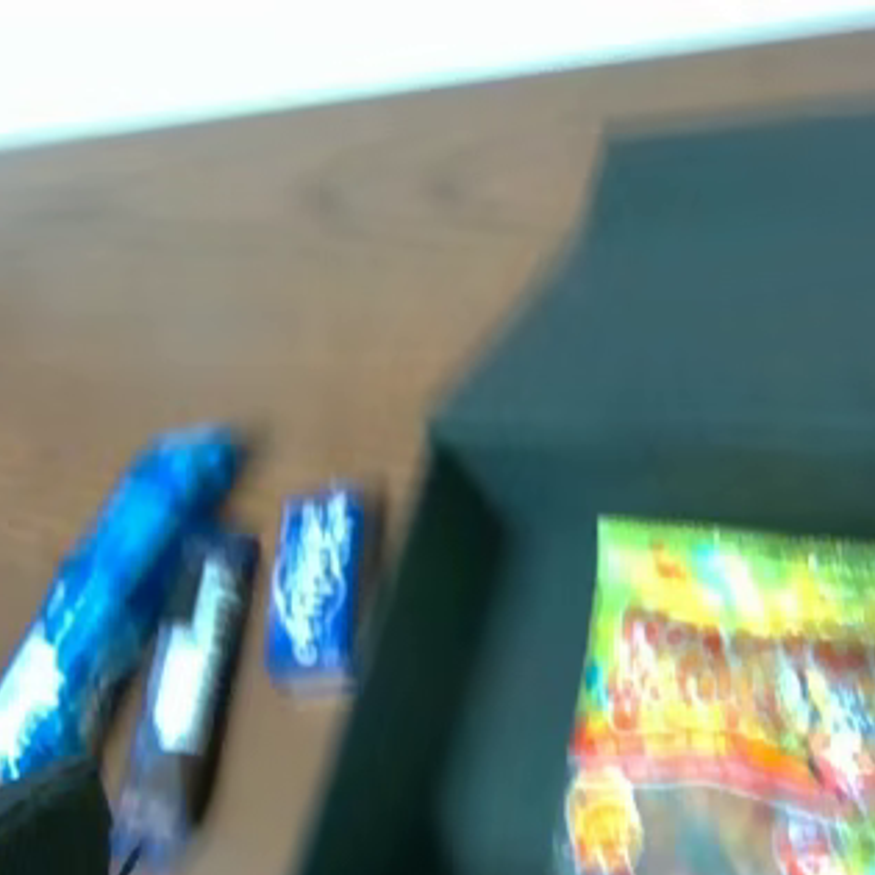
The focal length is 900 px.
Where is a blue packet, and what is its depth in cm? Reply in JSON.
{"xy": [45, 712], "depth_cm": 36.7}
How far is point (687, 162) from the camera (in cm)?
45.1
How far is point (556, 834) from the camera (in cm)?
30.9
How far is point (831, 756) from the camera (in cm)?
28.4
